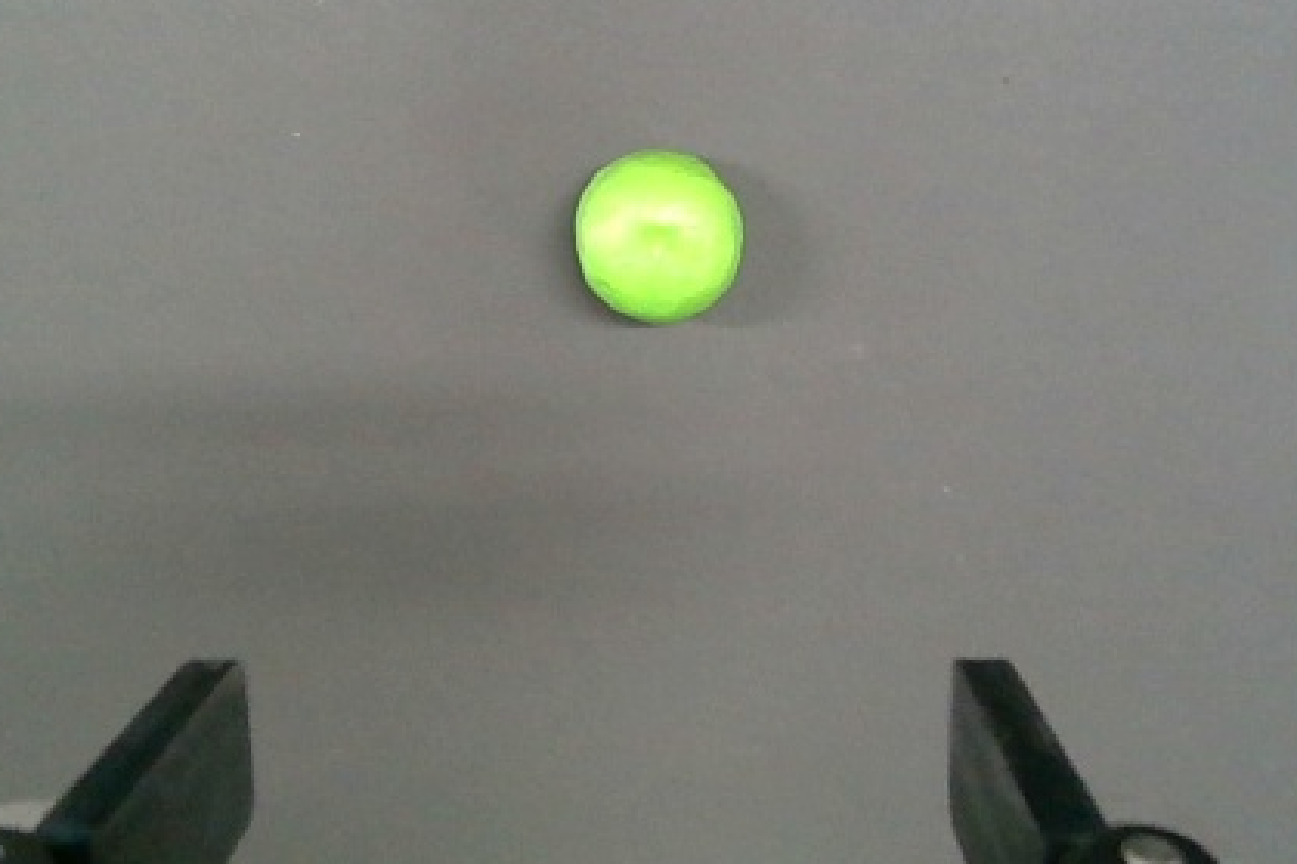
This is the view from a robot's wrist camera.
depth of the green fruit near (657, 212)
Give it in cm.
Maybe 51.8 centimetres.
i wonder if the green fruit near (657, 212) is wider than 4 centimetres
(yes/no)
yes
